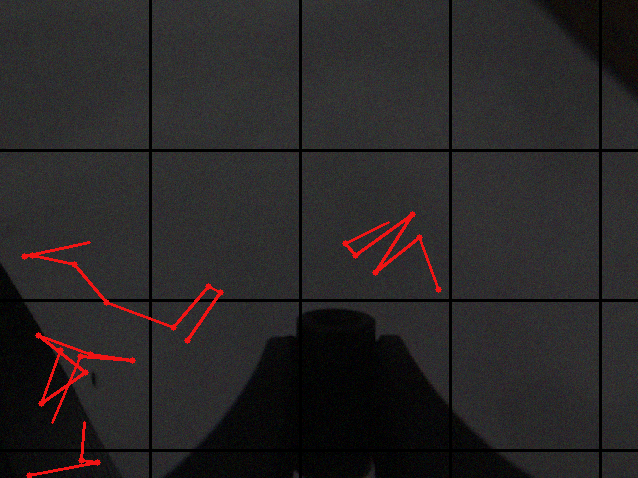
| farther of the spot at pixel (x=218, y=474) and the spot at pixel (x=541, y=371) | spot at pixel (x=541, y=371) |
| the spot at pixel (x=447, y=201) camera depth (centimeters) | 33.7 |
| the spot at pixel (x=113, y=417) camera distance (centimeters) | 31.5 |
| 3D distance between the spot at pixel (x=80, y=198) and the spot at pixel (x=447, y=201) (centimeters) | 25.6 |
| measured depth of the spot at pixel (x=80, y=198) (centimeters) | 36.9 |
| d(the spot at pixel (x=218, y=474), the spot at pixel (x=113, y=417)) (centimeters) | 27.8 |
